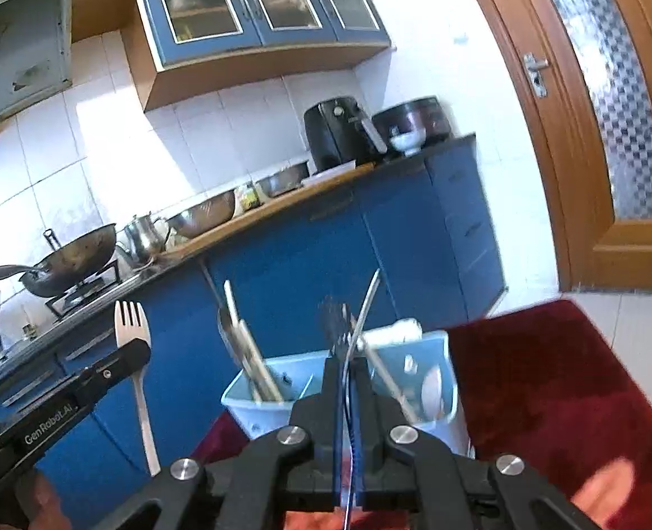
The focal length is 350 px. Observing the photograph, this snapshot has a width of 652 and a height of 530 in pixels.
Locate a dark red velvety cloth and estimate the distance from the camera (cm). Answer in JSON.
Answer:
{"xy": [566, 396], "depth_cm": 27.3}

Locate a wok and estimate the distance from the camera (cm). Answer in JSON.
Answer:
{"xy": [72, 255], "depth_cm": 64.2}

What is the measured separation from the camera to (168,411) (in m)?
0.644

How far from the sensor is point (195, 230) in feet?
2.819

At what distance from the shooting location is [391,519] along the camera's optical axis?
23.7 cm

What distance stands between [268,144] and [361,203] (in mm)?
611

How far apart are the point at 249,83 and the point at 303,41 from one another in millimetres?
323

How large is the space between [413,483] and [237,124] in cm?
141.5

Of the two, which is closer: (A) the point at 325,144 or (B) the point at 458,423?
(B) the point at 458,423

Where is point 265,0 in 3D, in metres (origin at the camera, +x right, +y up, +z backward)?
(-0.239, 0.987, -0.994)

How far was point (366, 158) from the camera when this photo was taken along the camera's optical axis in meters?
1.219

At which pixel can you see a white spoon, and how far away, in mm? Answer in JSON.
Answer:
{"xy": [434, 387], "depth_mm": 256}

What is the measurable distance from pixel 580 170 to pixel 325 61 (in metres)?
1.184

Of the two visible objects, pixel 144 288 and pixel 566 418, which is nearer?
pixel 566 418

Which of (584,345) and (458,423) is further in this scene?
(584,345)

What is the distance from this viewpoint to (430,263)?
117.8 cm

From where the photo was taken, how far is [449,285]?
1253 millimetres

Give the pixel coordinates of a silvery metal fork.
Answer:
(365, 300)

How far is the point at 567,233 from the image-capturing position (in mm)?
1208

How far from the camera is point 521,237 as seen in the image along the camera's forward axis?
4.610 ft

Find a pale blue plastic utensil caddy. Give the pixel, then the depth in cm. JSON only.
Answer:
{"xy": [251, 407], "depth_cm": 25.2}

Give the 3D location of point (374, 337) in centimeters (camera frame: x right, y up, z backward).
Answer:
(5.6, -8.4, -39.2)
